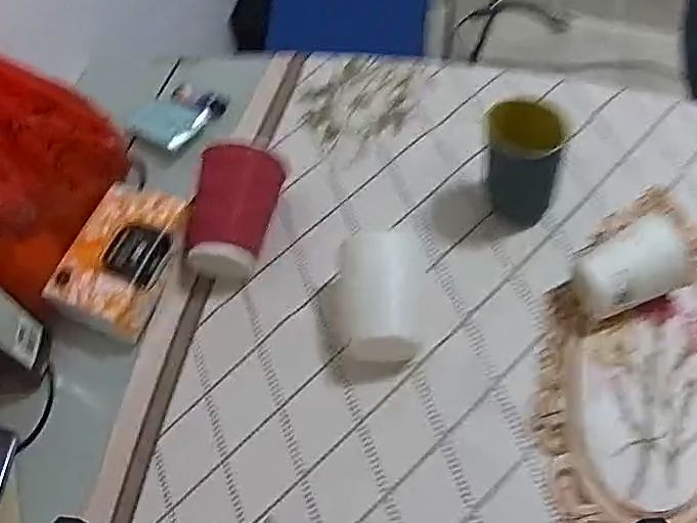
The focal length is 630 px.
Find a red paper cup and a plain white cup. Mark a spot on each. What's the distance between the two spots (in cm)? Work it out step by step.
Red paper cup: at (241, 180), depth: about 56.4 cm
Plain white cup: at (378, 287), depth: about 49.4 cm
Difference in the image plane: about 16.3 cm
Depth difference = 56.4 - 49.4 = 7.0 cm
Straight-line distance = sqrt(difference in the image plane^2 + depth difference^2) = sqrt(16.3^2 + 7.0^2) = 17.7 cm
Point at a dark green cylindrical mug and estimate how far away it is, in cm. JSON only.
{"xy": [525, 130], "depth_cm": 51.8}
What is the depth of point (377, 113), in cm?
66.4
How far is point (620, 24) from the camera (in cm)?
113.0
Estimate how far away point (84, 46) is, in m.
0.781
